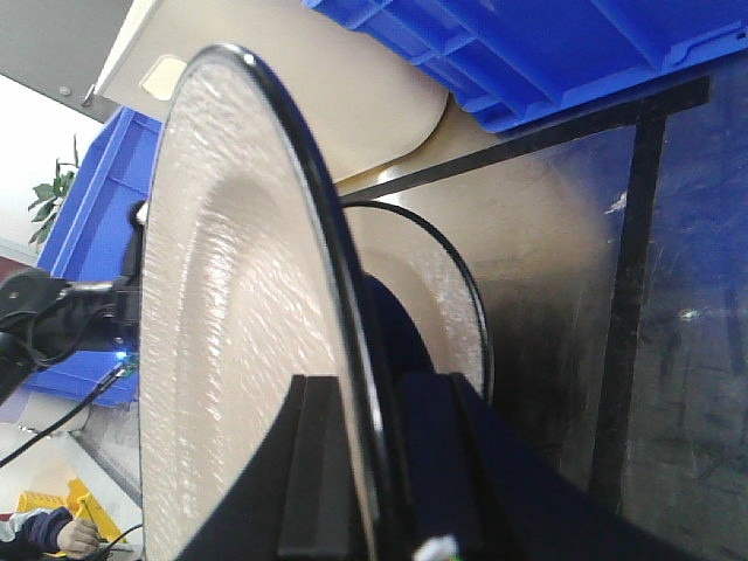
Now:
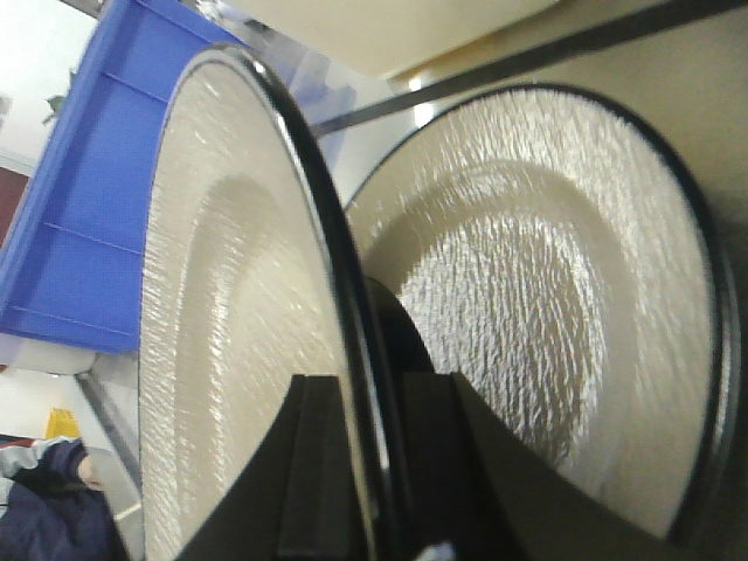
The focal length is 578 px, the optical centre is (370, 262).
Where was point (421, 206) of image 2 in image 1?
hidden
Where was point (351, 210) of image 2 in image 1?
hidden
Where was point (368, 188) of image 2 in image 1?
hidden
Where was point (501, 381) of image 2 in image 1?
hidden
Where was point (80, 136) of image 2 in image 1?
[90, 227]
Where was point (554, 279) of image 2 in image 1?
hidden
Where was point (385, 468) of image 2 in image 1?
moved
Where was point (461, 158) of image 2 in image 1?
hidden
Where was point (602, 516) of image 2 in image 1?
on the gripper
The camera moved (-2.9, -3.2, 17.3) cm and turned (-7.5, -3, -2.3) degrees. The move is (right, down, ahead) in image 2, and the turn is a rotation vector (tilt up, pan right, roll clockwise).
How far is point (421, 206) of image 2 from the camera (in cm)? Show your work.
In image 1: hidden, so can't triangulate
Estimated depth ≈ 26.2 cm
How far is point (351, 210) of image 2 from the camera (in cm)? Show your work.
In image 1: hidden, so can't triangulate
Estimated depth ≈ 29.8 cm
